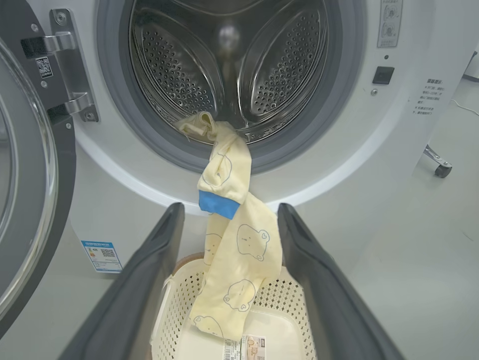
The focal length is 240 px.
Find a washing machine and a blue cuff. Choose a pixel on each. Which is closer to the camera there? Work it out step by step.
Washing machine: pixel (58, 81), depth ≈ 28.2 cm
Blue cuff: pixel (213, 204), depth ≈ 38.8 cm
Compare the depths: 28.2 < 38.8
Answer: washing machine
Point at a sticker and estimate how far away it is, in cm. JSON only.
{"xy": [101, 250], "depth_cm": 52.0}
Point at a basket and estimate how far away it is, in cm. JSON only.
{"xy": [278, 316], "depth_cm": 51.6}
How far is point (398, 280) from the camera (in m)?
0.59
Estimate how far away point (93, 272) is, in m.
0.59
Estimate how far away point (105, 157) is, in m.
0.39
